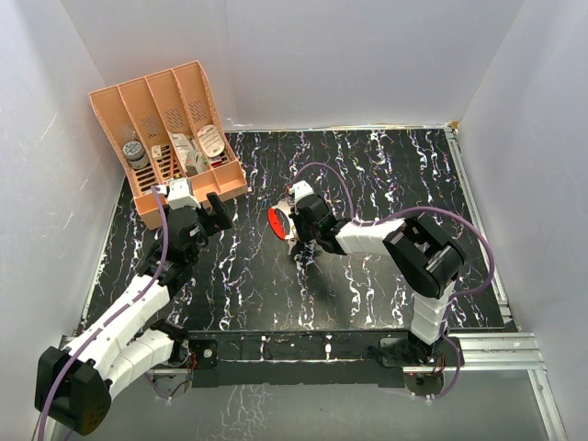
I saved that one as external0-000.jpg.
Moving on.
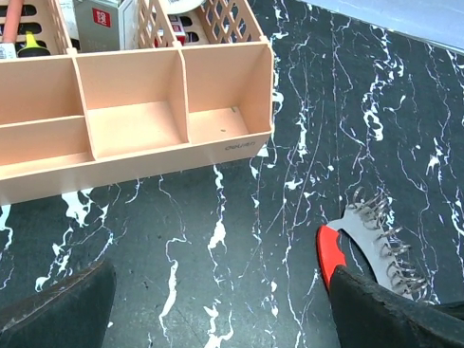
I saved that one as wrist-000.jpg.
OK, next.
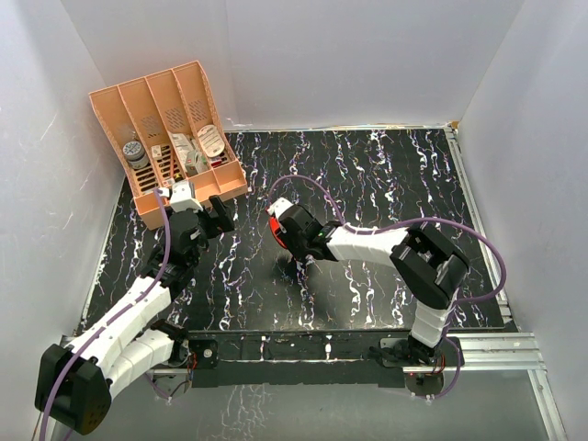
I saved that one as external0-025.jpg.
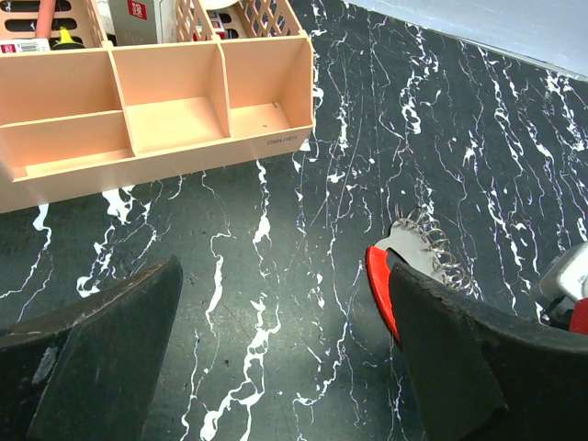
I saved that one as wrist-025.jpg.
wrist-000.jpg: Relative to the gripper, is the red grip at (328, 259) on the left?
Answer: no
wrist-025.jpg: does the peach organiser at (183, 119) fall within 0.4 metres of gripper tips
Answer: yes
